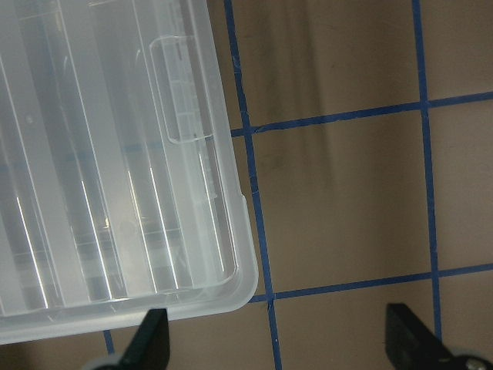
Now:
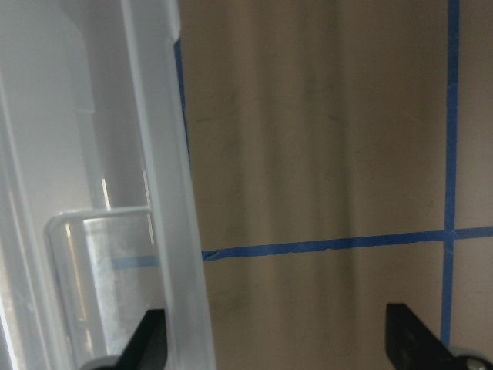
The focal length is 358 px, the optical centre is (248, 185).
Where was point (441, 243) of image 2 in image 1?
[419, 111]
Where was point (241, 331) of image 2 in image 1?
[281, 183]
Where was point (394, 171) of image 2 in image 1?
[379, 61]
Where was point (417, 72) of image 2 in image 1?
out of view
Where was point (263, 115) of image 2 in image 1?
[286, 29]
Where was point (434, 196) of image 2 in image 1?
[410, 77]
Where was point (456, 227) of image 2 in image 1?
[429, 99]
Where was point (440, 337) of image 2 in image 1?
[425, 182]
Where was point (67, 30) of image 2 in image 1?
out of view
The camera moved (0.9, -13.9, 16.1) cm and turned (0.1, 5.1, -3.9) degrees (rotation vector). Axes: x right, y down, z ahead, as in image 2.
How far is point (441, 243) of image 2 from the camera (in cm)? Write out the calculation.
Same point in image 1: (419, 111)
Lens distortion: small
Without the rotation = (419, 111) rotated by (-0.1, -5.1, 3.9) degrees = (386, 125)
Shift in y = 125 - 243 = -118 px
Pixels from centre = 125 - 185 = -60 px
Depth = (focal length · move down - pixels from centre · move ahead) / shift = (358 · (-13.9) - (-60) · 16.1) / (-118) = (-4976.2 - (-966)) / (-118) = -4010.2 / (-118) = 34.0 cm
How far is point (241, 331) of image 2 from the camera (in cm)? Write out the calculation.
Same point in image 1: (281, 183)
Lens distortion: small
Without the rotation = (281, 183) rotated by (-0.1, -5.1, 3.9) degrees = (249, 185)
Shift in y = 185 - 331 = -146 px
Pixels from centre = 185 - 185 = 0 px
Depth = (focal length · move down - pixels from centre · move ahead) / shift = (358 · (-13.9) - 0 · 16.1) / (-146) = (-4976.2 - 0) / (-146) = -4976.2 / (-146) = 34.1 cm
